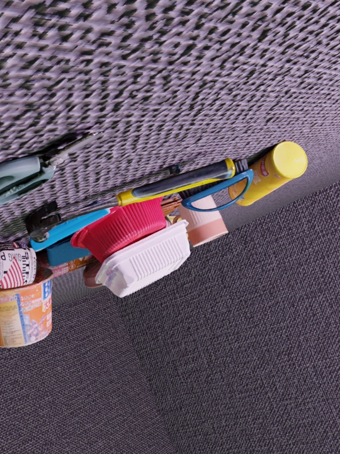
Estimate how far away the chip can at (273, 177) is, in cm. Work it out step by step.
Edge pixels: (229, 195), (305, 151)
True size across the view ≈ 17.5 cm
Size in pixels = √((305 − 229)² + (195 − 151)²) = 88 px
Focal length ≈ 580 px
Distance from the camera = focal length × true size / size in pixels = 580 × 17.5 / 88 = 115.3 cm
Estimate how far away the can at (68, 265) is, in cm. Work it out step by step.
Edge pixels: (36, 257), (92, 260)
True size across the view ≈ 11.8 cm
Size in pixels = √((92 − 36)² + (260 − 257)²) = 56 px
Distance from the camera = focal length × true size / size in pixels = 580 × 11.8 / 56 = 122.2 cm
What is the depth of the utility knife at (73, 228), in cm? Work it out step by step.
Edge pixels: (32, 247), (108, 208)
True size across the view ≈ 13.8 cm
Size in pixels = √((108 − 32)² + (247 − 208)²) = 85 px
Distance from the camera = focal length × true size / size in pixels = 580 × 13.8 / 85 = 94.2 cm
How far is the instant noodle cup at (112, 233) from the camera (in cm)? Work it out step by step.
Edge pixels: (73, 246), (161, 198)
True size across the view ≈ 17.7 cm
Size in pixels = √((161 − 73)² + (246 − 198)²) = 100 px
Distance from the camera = focal length × true size / size in pixels = 580 × 17.7 / 100 = 102.7 cm
